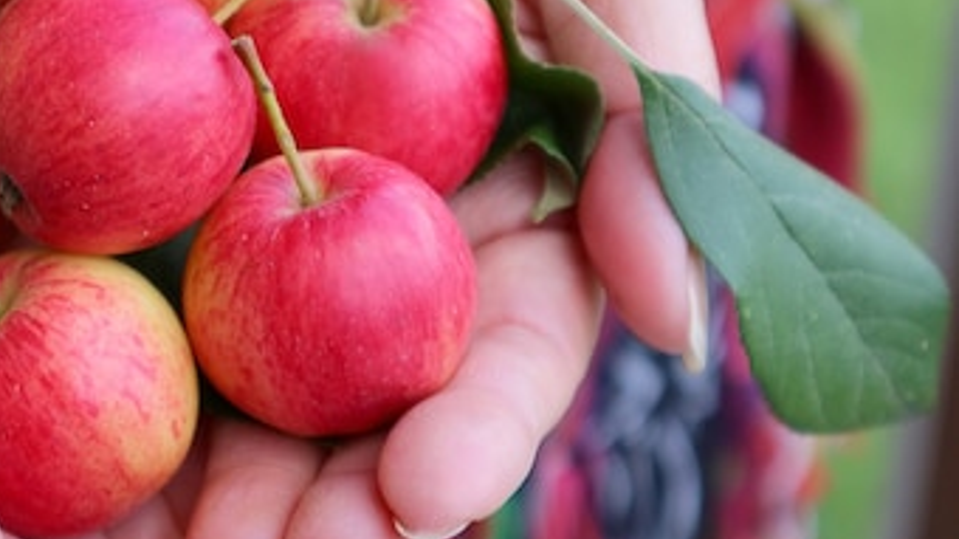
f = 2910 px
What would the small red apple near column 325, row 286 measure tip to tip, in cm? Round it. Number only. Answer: 5
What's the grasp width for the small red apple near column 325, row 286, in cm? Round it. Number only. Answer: 4
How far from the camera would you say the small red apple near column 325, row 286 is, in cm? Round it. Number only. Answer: 37
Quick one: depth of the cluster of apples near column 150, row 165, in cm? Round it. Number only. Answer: 38
